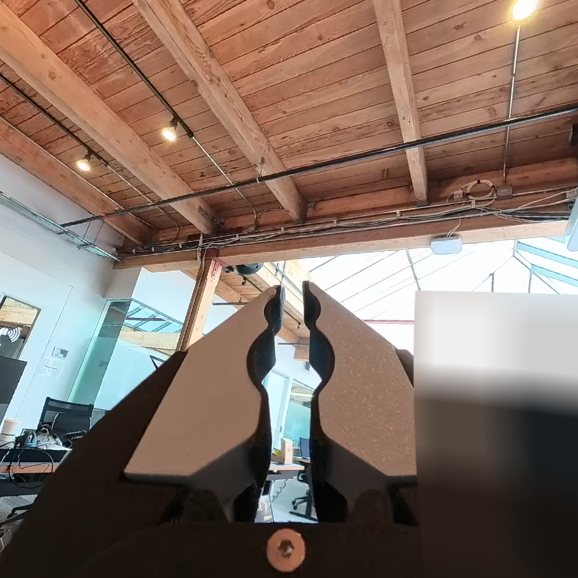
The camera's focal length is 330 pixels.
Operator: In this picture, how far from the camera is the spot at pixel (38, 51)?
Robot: 266.9 centimeters
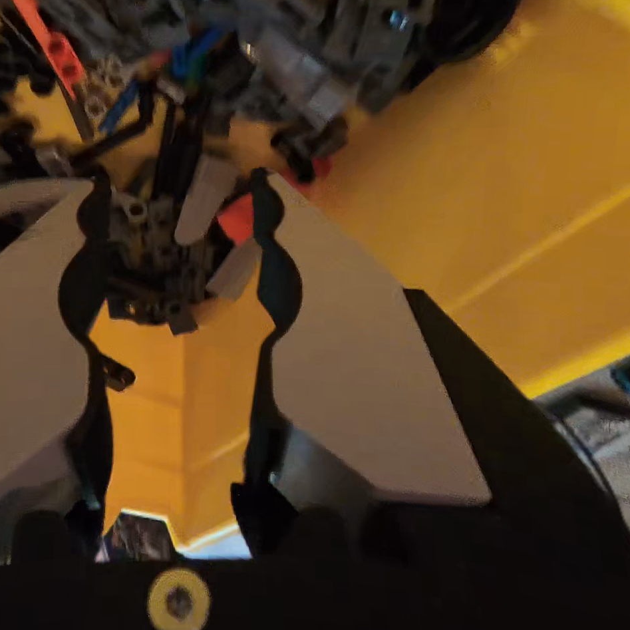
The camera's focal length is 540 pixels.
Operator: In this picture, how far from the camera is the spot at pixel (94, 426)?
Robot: 7.1 centimeters
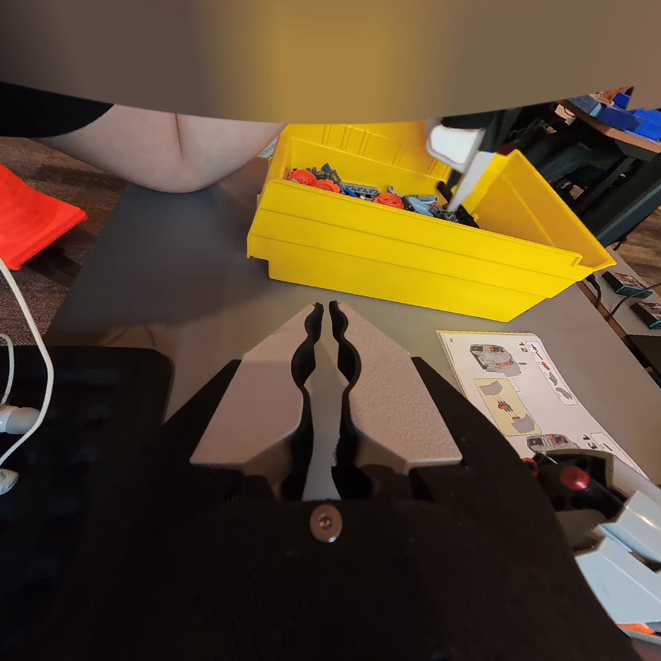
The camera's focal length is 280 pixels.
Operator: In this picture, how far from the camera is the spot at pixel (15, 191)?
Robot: 86.3 centimeters
